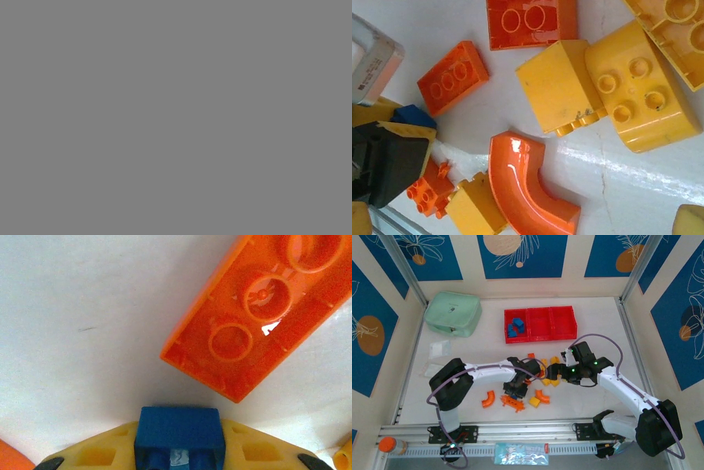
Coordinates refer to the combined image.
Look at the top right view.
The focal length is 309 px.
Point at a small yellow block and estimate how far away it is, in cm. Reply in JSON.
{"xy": [474, 214], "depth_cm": 20.8}
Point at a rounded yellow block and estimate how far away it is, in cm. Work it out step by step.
Position in the image: (641, 96)
Edge pixels: (608, 35), (667, 144)
Apparent span = √((667 - 608)² + (144 - 35)²) = 124 px
Actual span ≈ 5.9 cm
Distance from the camera = focal length × actual span / apparent span = 309 × 5.9 / 124 = 14.7 cm
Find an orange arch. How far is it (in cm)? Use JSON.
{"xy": [527, 190], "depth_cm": 19.3}
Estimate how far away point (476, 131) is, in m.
0.235
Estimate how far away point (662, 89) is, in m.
0.133
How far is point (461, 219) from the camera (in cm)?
21.6
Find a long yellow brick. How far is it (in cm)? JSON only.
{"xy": [687, 14], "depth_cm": 12.5}
